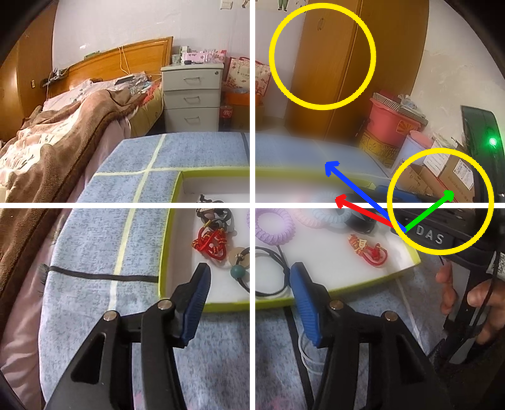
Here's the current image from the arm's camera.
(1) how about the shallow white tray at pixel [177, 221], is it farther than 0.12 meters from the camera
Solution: Yes.
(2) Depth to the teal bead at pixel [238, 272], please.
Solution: 0.161 meters.
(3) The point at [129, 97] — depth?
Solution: 0.843 meters.
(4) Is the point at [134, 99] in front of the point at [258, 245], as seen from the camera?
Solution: No.
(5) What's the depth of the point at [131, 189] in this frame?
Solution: 0.224 meters.
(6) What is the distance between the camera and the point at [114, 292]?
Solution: 0.135 meters.
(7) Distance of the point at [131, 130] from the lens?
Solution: 0.722 meters.
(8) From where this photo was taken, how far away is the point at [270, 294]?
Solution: 0.160 meters.
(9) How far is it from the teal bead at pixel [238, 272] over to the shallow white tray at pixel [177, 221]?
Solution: 0.081 meters.
